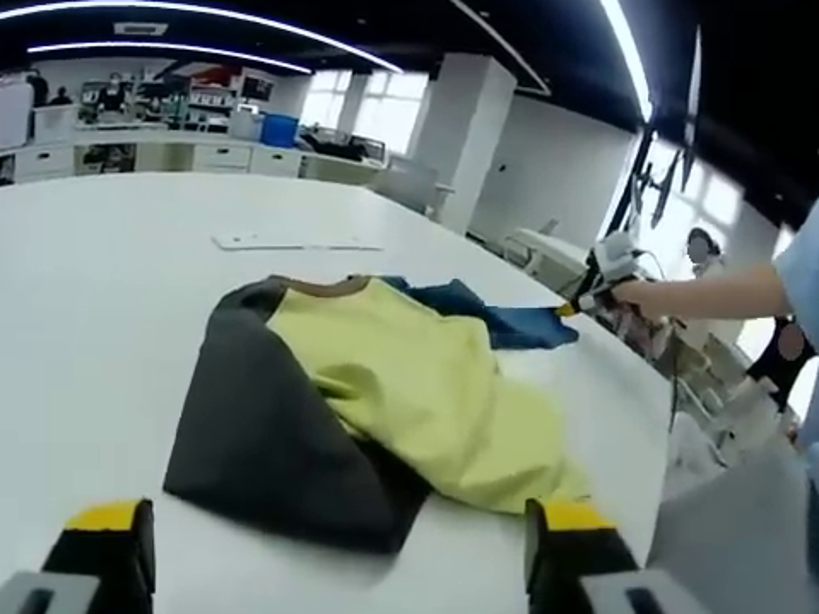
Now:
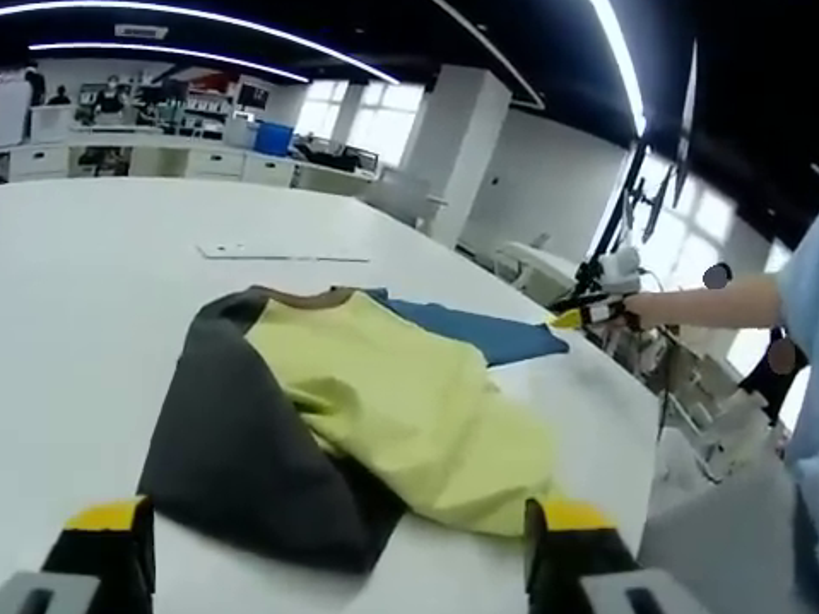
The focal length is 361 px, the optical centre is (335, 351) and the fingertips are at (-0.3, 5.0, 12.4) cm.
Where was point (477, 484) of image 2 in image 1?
[499, 465]
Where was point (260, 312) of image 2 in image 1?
[279, 301]
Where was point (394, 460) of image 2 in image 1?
[417, 444]
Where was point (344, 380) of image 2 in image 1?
[366, 366]
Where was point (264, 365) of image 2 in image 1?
[288, 352]
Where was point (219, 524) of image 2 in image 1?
[247, 509]
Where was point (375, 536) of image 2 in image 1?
[401, 517]
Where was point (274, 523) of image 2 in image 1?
[301, 507]
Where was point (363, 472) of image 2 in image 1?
[387, 455]
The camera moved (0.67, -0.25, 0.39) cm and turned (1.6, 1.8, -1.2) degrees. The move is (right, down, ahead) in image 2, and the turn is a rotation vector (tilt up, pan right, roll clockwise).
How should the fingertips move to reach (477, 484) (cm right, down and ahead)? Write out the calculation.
Same point in image 1: (499, 465)
Lens distortion: too large to triangulate
Estimated depth ≈ 20.7 cm
Right of the camera ≈ 9.1 cm
Down from the camera ≈ 8.5 cm
From the fingertips = (right, down, depth) - fingertips = (9.1, 8.5, 20.7) - (-0.3, 5.0, 12.4) = (9.4, 3.5, 8.3) cm
Between the fingers? no
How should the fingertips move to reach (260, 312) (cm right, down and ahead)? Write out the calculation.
Same point in image 1: (279, 301)
Lens distortion: small
With the camera's turn undone = (279, 301) rotated by (-1.6, -1.8, 1.2) degrees = (269, 310)
Disparity in x = 269 - 260 = 9 px, too small to triangulate
Estimated depth ≈ 33.2 cm
Right of the camera ≈ -7.0 cm
Down from the camera ≈ -3.7 cm
From the fingertips = (right, down, depth) - fingertips = (-7.0, -3.7, 33.2) - (-0.3, 5.0, 12.4) = (-6.7, -8.7, 20.8) cm
Between the fingers? no
